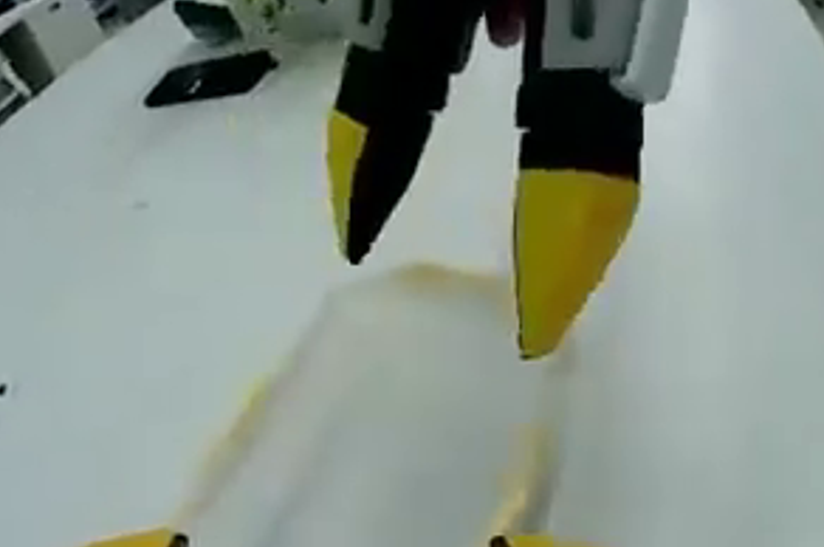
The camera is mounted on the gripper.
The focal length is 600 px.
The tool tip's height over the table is thirteen centimetres.
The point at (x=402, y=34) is eighteen centimetres above the table.
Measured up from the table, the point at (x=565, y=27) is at nineteen centimetres.
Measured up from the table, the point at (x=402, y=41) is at eighteen centimetres.
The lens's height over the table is twenty-five centimetres.
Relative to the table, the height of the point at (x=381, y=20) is nineteen centimetres.
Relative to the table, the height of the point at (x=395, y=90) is seventeen centimetres.
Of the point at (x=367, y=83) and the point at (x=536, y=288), the point at (x=367, y=83) is higher.
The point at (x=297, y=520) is zero centimetres above the table.
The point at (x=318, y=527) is zero centimetres above the table.
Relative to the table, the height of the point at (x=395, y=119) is sixteen centimetres.
